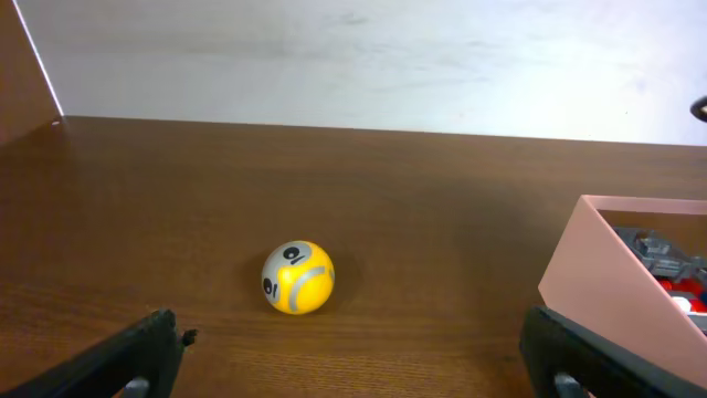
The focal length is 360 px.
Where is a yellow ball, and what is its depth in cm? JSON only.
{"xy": [297, 278], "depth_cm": 27.3}
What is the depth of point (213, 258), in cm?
35.0
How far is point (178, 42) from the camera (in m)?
0.56
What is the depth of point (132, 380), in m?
0.07
